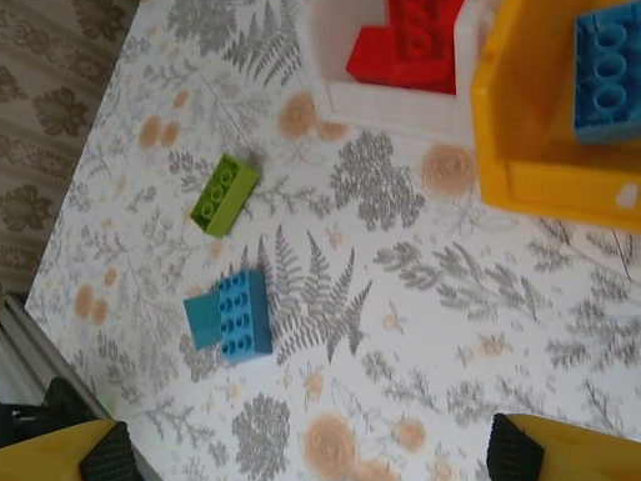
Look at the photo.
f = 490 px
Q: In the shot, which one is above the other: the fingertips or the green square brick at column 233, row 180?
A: The green square brick at column 233, row 180 appears above the fingertips in the shot.
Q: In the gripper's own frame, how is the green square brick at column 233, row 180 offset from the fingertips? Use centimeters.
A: Move 5.7 centimeters to the left, 4.2 centimeters down and 31.6 centimeters forward.
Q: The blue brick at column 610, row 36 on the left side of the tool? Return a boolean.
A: False
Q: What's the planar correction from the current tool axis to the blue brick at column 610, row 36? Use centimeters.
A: In the end effector's frame, pointing the fingers straight at the blue brick at column 610, row 36 calls for a shift of 15.0 centimeters to the right and 6.8 centimeters up.
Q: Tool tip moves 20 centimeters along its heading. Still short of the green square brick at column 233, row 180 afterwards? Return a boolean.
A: True
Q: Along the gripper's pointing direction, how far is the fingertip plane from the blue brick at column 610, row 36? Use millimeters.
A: About 188 millimeters along the axis.
